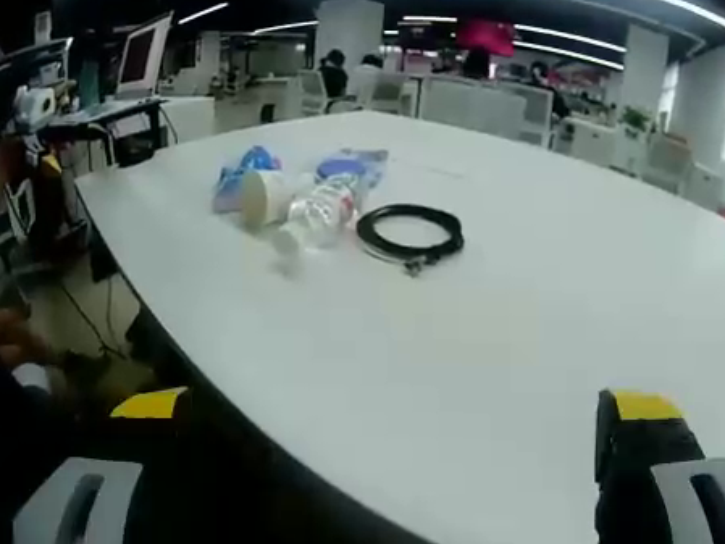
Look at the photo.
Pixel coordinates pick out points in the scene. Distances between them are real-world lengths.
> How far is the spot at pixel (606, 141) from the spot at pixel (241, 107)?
493.7 centimeters
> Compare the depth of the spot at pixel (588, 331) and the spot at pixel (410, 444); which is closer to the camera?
The spot at pixel (410, 444)
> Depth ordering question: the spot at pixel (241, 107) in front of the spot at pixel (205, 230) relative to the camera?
No
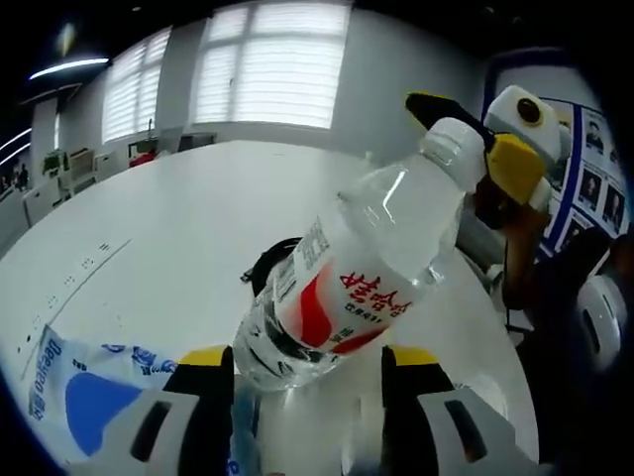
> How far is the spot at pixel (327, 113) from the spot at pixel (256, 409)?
222.7 centimeters
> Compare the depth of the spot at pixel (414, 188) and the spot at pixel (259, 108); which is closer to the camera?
The spot at pixel (414, 188)
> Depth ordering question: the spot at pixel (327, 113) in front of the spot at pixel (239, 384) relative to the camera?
No
